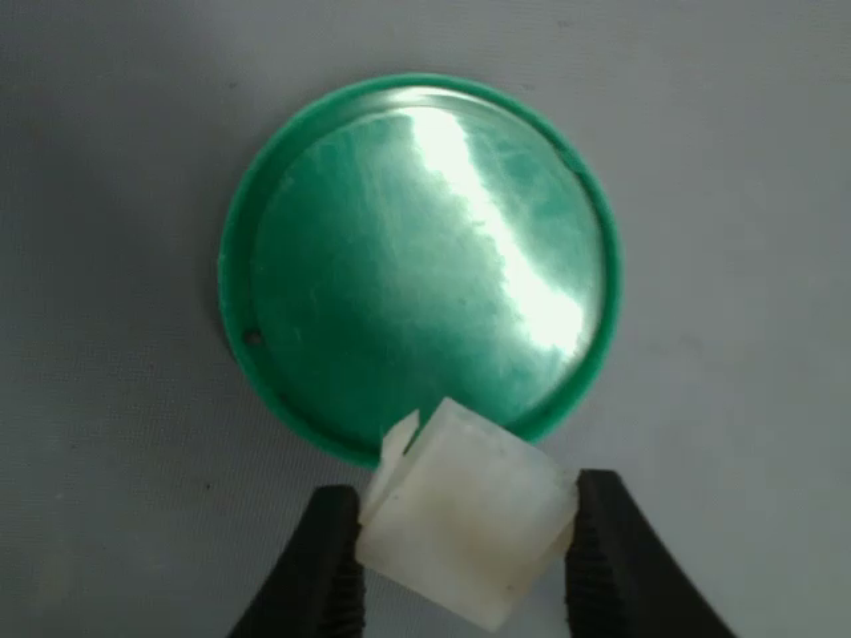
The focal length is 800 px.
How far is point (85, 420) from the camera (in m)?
0.18
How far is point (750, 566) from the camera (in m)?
0.20
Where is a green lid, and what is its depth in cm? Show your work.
Location: (418, 255)
Opposite edges: (220, 296), (614, 232)
Apparent span = √((614 − 220)² + (296 − 232)²) = 399 px
Physical span ≈ 8.8 cm
Depth = focal length × physical span / apparent span = 800 × 8.8 / 399 = 17.6 cm
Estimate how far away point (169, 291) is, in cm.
18.0
